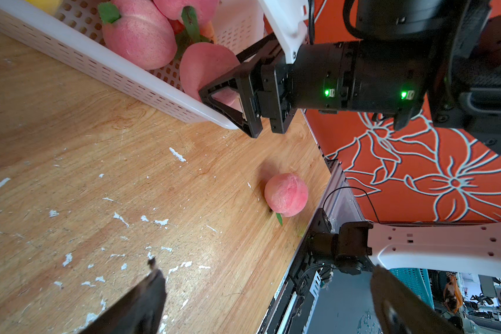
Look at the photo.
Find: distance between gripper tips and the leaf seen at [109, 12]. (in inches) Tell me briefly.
Around 10.6 in to the leaf seen at [109, 12].
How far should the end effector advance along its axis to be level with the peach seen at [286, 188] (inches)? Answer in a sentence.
That'd be 9.3 in.
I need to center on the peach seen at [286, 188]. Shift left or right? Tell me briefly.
Going by the photo, right.
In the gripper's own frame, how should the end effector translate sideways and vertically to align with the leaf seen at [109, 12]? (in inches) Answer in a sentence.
The in-plane displacement from the gripper axis to the leaf seen at [109, 12] amounts to 6.0 in left and 5.1 in up.
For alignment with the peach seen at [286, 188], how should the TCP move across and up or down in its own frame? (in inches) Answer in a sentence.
It's 1.8 in right and 4.0 in down in the gripper's frame.
